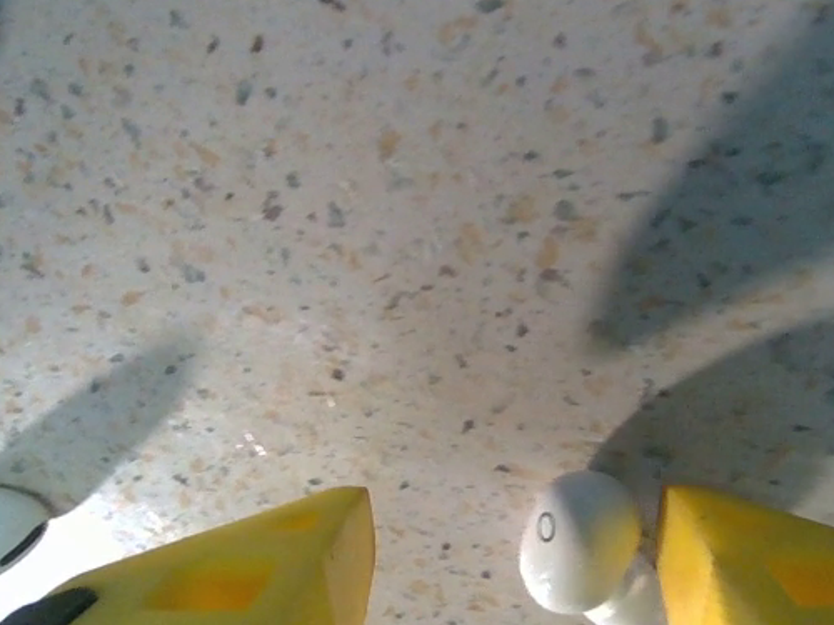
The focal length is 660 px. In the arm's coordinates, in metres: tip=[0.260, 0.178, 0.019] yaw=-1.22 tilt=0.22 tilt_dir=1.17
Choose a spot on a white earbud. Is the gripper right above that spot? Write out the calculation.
White earbud: pixel (581, 562)
Where the gripper would land: (514, 518)
Error right in the image: about 0.010 m
Error up in the image: about -0.002 m
Image right, in the arm's axes = (cos(yaw), sin(yaw)) = (cos(-1.22), sin(-1.22)) = (0.344, -0.939)
Image up, in the arm's axes = (-sin(yaw), cos(yaw)) = (0.939, 0.344)
Move = error right * image right + error up * image up = 0.010 * (0.344, -0.939) + (-0.002) * (0.939, 0.344) = (0.002, -0.010) m
New position = tip + move = (0.260, 0.178) + (0.002, -0.010) = (0.262, 0.168) m
Length of the move = sqrt(0.002^2 + (-0.010)^2) = 0.010 m
Lined up (within 0.02 m)? 0.010 < 0.02, so yes
